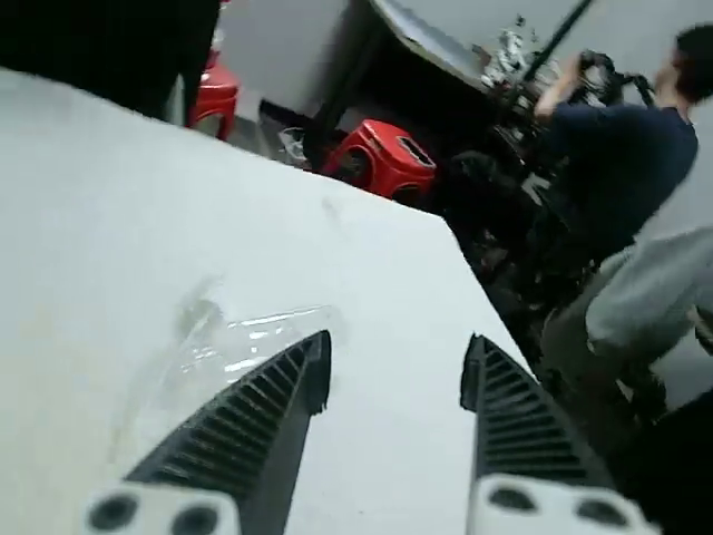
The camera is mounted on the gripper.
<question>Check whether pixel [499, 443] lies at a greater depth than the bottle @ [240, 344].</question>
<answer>no</answer>
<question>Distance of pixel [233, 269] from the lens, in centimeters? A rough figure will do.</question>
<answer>around 39 centimeters</answer>
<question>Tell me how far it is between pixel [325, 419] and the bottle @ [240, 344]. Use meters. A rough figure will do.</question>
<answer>around 0.08 meters</answer>
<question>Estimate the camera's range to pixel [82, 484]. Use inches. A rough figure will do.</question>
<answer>around 9 inches</answer>
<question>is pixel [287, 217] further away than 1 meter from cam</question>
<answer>no</answer>
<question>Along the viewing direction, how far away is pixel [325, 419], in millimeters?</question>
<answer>around 325 millimeters</answer>
